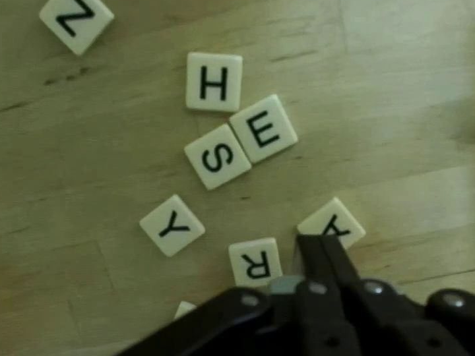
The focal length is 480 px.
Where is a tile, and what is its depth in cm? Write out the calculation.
Position in the image: (172, 225)
Opposite edges: (157, 207), (187, 245)
Span in pixels = √((187 - 157)² + (245 - 207)²) = 48 px
Physical span ≈ 1.9 cm
Depth = focal length · physical span / span in pixels = 480 · 1.9 / 48 = 19.0 cm
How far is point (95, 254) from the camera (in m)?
0.195
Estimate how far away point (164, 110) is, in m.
0.175
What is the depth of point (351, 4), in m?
0.159
